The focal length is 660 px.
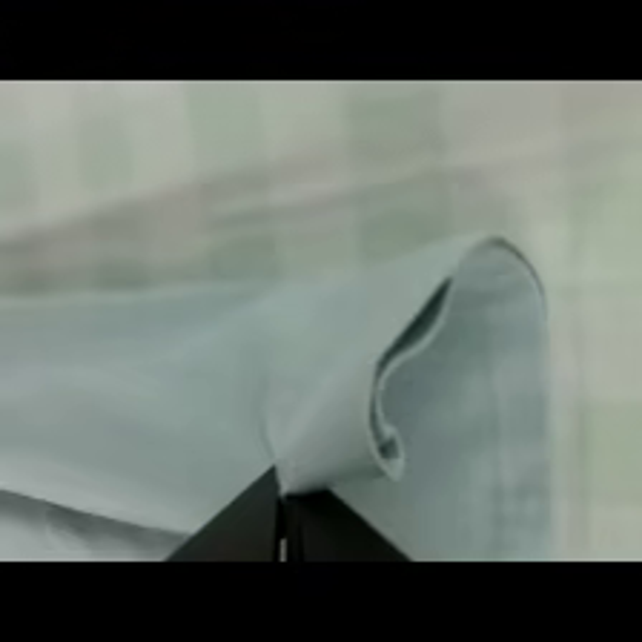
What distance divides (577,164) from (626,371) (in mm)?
70

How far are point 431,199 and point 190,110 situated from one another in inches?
4.84

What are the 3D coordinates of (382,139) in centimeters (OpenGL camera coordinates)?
(4.0, 8.3, -25.1)

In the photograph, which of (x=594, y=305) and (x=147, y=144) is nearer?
(x=594, y=305)

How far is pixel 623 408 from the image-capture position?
0.733 feet

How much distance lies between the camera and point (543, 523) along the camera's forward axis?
0.809ft

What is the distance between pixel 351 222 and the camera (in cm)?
26.5

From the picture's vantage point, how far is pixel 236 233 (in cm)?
29.8

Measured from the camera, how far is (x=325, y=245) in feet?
0.899

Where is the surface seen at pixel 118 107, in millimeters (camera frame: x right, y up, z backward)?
(-79, 123, -323)

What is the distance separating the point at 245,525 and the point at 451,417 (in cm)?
13.1

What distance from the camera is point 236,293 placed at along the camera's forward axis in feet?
0.988

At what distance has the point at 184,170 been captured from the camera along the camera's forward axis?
0.307 metres

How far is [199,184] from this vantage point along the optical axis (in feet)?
0.999

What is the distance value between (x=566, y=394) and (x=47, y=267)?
0.925 ft

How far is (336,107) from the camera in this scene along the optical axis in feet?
0.847

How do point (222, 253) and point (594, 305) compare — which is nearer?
point (594, 305)

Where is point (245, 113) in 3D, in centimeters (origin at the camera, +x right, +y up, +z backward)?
(-1.4, 10.5, -28.3)

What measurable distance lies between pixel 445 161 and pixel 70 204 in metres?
0.210

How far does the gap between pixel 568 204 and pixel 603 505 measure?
0.106 meters
